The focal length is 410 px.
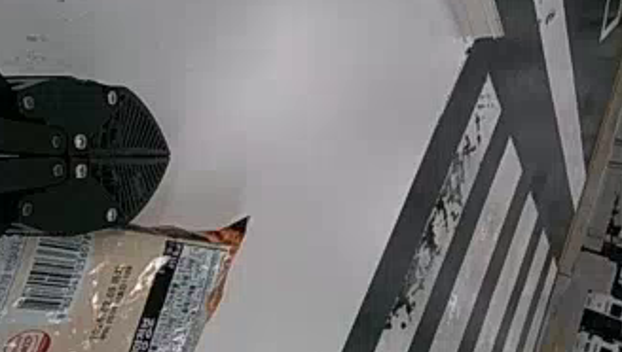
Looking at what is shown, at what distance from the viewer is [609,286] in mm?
5594

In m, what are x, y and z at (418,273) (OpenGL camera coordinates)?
(0.595, -0.544, -2.366)

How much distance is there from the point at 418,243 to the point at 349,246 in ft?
6.46

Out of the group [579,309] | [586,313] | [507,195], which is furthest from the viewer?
[586,313]

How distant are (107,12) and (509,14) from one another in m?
2.95

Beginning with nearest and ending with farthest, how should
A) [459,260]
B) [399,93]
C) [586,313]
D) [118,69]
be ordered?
1. [118,69]
2. [399,93]
3. [459,260]
4. [586,313]

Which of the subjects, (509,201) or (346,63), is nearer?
(346,63)

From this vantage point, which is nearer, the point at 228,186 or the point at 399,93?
the point at 228,186

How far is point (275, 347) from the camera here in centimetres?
36.2

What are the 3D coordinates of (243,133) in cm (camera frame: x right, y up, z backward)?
(-4.8, 3.0, -29.0)

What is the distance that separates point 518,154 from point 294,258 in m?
3.41

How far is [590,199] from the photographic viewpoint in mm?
5730

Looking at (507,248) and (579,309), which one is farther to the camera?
(579,309)

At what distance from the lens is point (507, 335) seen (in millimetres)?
4139

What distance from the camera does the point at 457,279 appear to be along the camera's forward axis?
111.94 inches

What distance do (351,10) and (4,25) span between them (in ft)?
0.84

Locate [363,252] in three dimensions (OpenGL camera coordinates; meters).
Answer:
(0.054, -0.080, -0.438)

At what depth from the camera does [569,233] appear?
18.204 feet

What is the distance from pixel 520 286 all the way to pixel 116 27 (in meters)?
4.64

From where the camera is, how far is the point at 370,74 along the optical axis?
387 mm

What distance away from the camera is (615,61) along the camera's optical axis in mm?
5857

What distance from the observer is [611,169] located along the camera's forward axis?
628.5 centimetres

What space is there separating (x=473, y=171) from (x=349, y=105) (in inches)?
98.59
